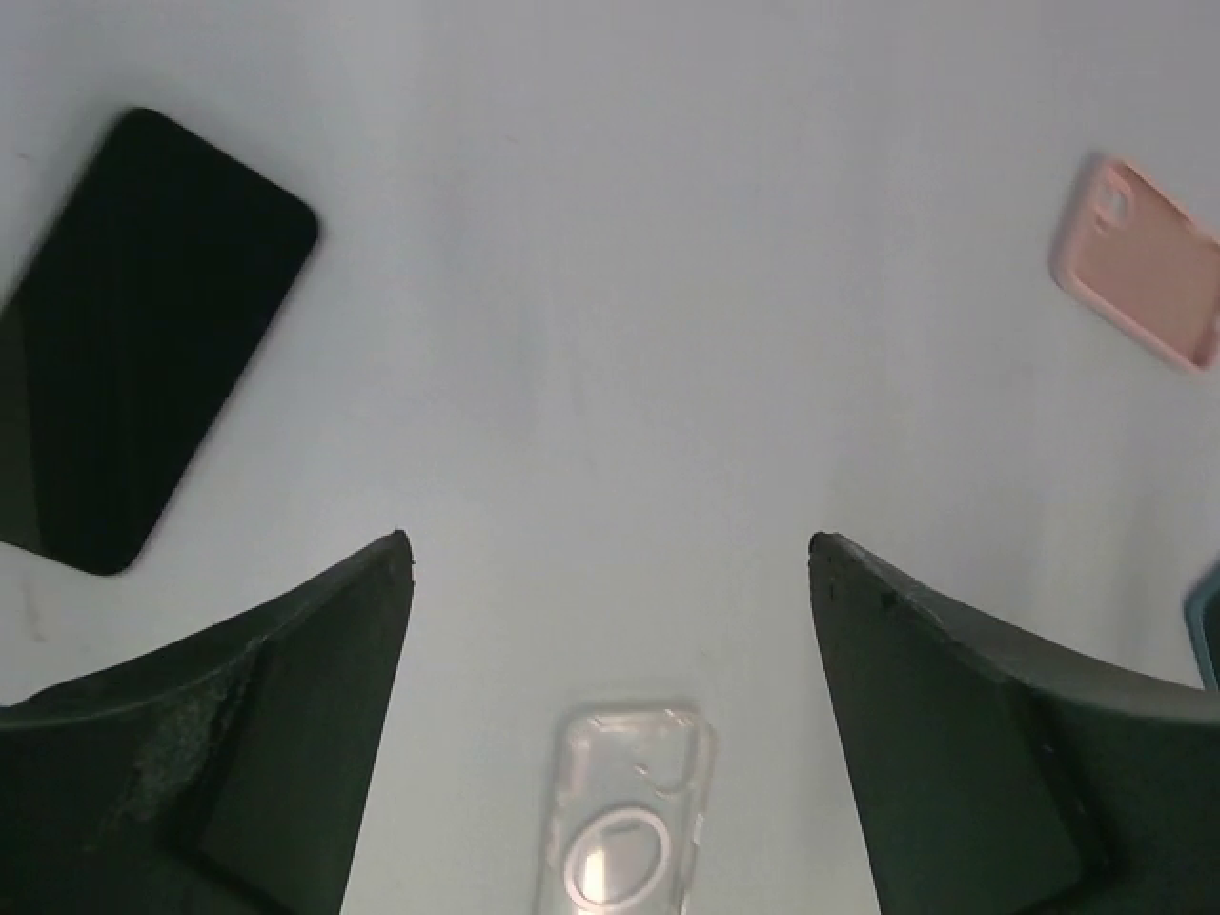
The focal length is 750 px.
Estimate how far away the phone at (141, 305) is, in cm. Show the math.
True size: about 14.4 cm
Opposite edges: (7, 540), (228, 156)
Size in the image = sqrt((228 - 7)^2 + (540 - 156)^2) = 443 px
Distance from the camera = focal length * true size / size in the image = 750 * 14.4 / 443 = 24.4 cm
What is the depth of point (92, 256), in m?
0.24
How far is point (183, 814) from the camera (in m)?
0.07
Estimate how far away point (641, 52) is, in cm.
30.0
